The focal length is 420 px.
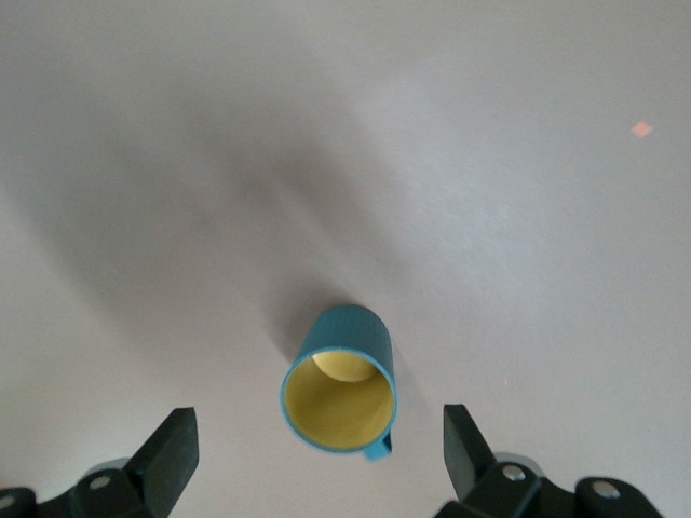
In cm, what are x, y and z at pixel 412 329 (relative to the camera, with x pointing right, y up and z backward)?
(5.5, -5.9, -35.7)

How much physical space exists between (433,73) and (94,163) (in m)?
0.29

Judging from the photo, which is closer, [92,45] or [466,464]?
[466,464]

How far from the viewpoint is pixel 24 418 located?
0.42 metres

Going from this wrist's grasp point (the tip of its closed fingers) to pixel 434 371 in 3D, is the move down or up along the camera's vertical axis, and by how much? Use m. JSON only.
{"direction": "down", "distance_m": 0.037}

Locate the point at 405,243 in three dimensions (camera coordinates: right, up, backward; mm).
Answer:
(46, 14, -340)

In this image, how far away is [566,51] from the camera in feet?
0.97

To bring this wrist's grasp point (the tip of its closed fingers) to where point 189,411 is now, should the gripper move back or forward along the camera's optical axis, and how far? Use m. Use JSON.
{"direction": "back", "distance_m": 0.019}

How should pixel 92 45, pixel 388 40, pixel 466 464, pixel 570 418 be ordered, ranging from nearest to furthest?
pixel 466 464
pixel 388 40
pixel 92 45
pixel 570 418

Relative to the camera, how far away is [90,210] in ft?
1.18

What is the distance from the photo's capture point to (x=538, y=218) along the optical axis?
0.33 metres

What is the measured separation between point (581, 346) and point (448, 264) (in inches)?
5.19

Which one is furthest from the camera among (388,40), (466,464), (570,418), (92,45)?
(570,418)

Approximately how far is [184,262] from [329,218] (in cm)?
13.5

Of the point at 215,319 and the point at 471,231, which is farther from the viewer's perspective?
the point at 215,319

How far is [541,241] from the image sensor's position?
32.9 centimetres

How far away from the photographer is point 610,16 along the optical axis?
289 millimetres

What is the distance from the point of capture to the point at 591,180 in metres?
0.32

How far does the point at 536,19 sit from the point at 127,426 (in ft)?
1.64

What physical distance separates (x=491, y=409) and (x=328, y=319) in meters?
0.17

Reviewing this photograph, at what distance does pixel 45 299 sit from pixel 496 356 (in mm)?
411

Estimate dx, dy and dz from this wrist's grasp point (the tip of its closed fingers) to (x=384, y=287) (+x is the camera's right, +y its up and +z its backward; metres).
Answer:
(0.041, 0.037, -0.187)

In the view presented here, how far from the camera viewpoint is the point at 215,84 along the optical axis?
326mm

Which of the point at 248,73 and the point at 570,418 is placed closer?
the point at 248,73

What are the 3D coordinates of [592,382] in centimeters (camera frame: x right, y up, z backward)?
(20.7, -10.4, -35.2)

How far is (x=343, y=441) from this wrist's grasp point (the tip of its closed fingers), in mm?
152

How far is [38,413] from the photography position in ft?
1.37
